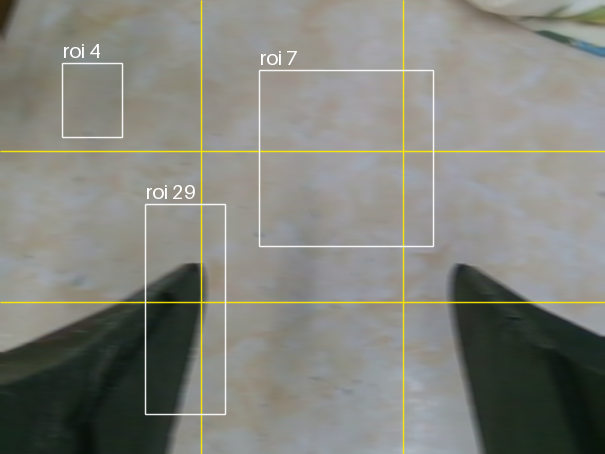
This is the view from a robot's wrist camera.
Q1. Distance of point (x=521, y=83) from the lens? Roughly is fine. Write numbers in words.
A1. thirty-six centimetres

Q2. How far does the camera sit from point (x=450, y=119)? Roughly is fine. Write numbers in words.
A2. thirty-five centimetres

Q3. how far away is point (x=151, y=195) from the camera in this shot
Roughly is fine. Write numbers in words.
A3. thirty-three centimetres

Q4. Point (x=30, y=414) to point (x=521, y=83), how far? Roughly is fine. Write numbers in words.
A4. thirty-seven centimetres

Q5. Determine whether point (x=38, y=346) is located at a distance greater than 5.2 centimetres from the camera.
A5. yes

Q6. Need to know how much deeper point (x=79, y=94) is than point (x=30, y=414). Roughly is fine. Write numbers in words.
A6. twenty-eight centimetres

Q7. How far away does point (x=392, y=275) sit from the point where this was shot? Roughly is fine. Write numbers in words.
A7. thirty-two centimetres

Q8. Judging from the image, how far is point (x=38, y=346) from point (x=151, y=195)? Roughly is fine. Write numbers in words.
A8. twenty-five centimetres

